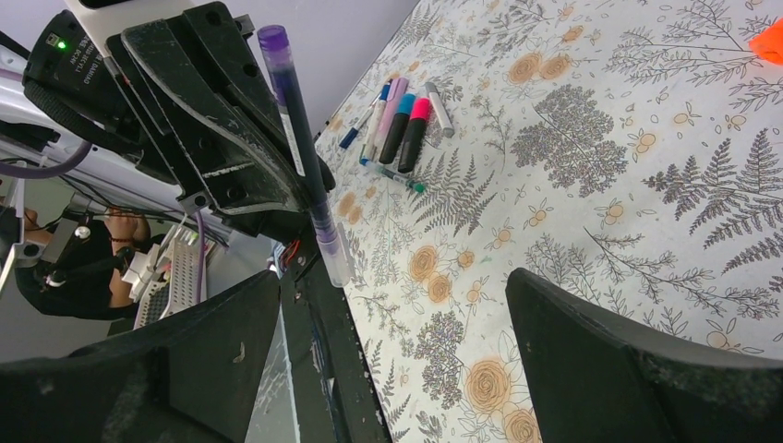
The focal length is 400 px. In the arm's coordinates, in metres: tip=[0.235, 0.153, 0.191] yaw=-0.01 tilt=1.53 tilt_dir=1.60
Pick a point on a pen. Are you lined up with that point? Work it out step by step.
Pen: pixel (272, 39)
Where the gripper would land if it went straight down: (602, 375)
Gap right in the image ~ 0.020 m, ignoring height (the point only appears left of the landing spot because of the viewpoint)
Gap up in the image ~ 0.048 m
Image right, in the arm's axes = (cos(yaw), sin(yaw)) = (cos(-0.01), sin(-0.01)) = (1.000, -0.010)
Image up, in the arm's axes = (-sin(yaw), cos(yaw)) = (0.010, 1.000)
Move = gap right * image right + gap up * image up = 0.020 * (1.000, -0.010) + 0.048 * (0.010, 1.000) = (0.020, 0.048) m
New position = tip + move = (0.235, 0.153) + (0.020, 0.048) = (0.255, 0.201) m
Length of the move = sqrt(0.020**2 + 0.048**2) = 0.052 m
Lined up (within 0.02 m)? 0.052 >= 0.02, so no
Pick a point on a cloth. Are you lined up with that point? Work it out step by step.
Cloth: pixel (602, 179)
Where the gripper would land if it went straight down: (602, 375)
Gap right in the image ~ 0.045 m
Gap up in the image ~ 0.139 m
Image right, in the arm's axes = (cos(yaw), sin(yaw)) = (cos(-0.01), sin(-0.01)) = (1.000, -0.010)
Image up, in the arm's axes = (-sin(yaw), cos(yaw)) = (0.010, 1.000)
Move = gap right * image right + gap up * image up = 0.045 * (1.000, -0.010) + 0.139 * (0.010, 1.000) = (0.046, 0.139) m
New position = tip + move = (0.235, 0.153) + (0.046, 0.139) = (0.281, 0.292) m
Length of the move = sqrt(0.046**2 + 0.139**2) = 0.146 m
Lined up (within 0.02 m)? 0.146 >= 0.02, so no
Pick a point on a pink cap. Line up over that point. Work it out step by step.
Pink cap: pixel (419, 113)
Where the gripper would land if it went straight down: (602, 375)
Gap right in the image ~ -0.121 m
Gap up in the image ~ 0.357 m
Image right, in the arm's axes = (cos(yaw), sin(yaw)) = (cos(-0.01), sin(-0.01)) = (1.000, -0.010)
Image up, in the arm's axes = (-sin(yaw), cos(yaw)) = (0.010, 1.000)
Move = gap right * image right + gap up * image up = -0.121 * (1.000, -0.010) + 0.357 * (0.010, 1.000) = (-0.117, 0.358) m
New position = tip + move = (0.235, 0.153) + (-0.117, 0.358) = (0.118, 0.511) m
Length of the move = sqrt((-0.117)**2 + 0.358**2) = 0.377 m
Lined up to begin with (within 0.02 m)? 0.377 >= 0.02, so no
